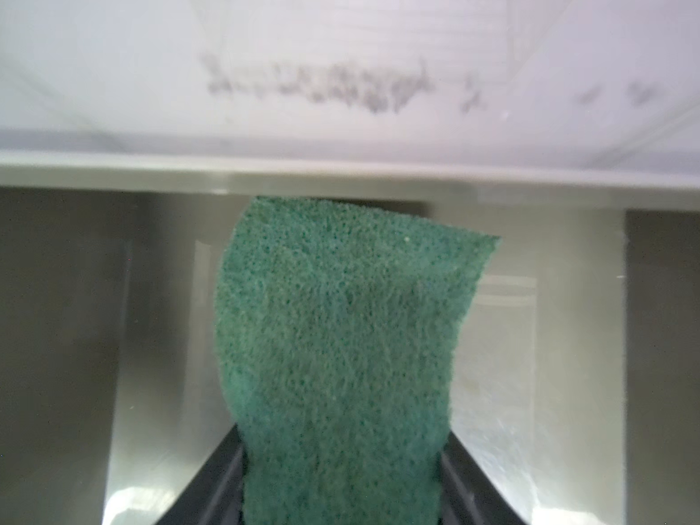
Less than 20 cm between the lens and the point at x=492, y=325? Yes.
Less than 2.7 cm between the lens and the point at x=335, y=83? No.
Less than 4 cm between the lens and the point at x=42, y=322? No.
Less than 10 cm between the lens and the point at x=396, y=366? Yes.
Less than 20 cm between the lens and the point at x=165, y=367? Yes.
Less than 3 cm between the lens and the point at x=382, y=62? No.
